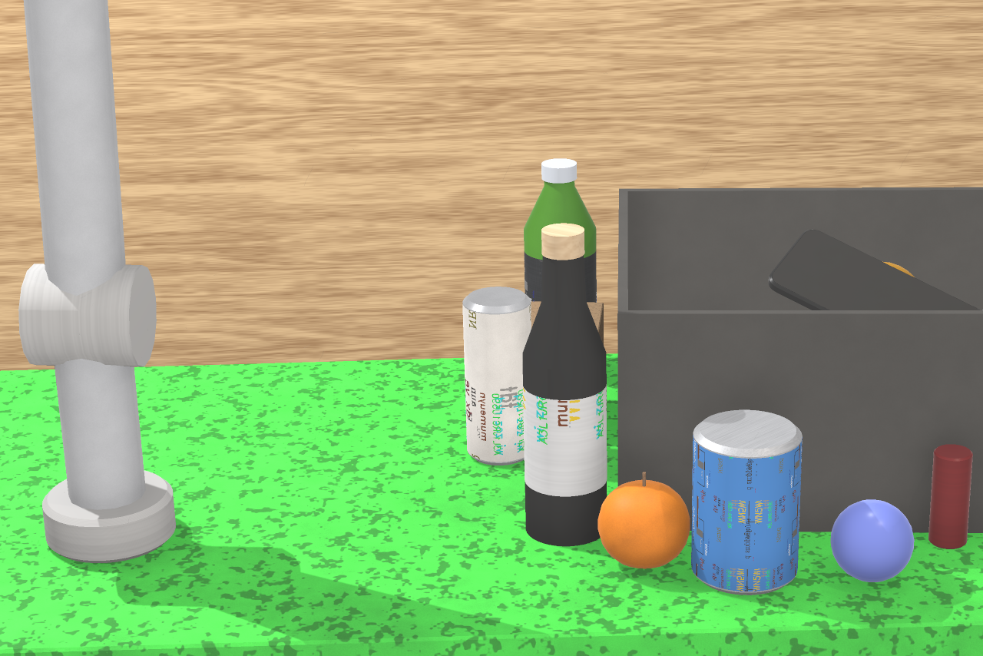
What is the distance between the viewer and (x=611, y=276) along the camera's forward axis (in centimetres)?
208.2

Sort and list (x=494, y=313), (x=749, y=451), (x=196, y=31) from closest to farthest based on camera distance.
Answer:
1. (x=749, y=451)
2. (x=494, y=313)
3. (x=196, y=31)

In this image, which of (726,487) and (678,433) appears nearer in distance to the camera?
(726,487)

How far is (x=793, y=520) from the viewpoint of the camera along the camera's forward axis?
1.358 meters

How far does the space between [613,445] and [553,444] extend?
0.652 ft

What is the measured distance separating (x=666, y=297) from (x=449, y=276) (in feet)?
1.387

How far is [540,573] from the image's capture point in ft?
4.600

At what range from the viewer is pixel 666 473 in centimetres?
144.3

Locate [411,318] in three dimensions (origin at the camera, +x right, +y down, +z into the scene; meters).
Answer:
(-0.085, -0.010, 2.095)

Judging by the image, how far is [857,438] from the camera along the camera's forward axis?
1.423m

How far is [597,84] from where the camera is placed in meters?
2.008

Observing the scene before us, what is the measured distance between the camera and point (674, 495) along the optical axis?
1.392 meters

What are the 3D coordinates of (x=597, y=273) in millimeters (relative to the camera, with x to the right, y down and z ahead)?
(111, -57, 2081)

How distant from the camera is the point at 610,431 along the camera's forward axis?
5.342 feet

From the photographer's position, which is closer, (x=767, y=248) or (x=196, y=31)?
(x=767, y=248)

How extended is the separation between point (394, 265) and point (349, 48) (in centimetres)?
23.4

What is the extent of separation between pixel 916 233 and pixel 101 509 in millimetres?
712
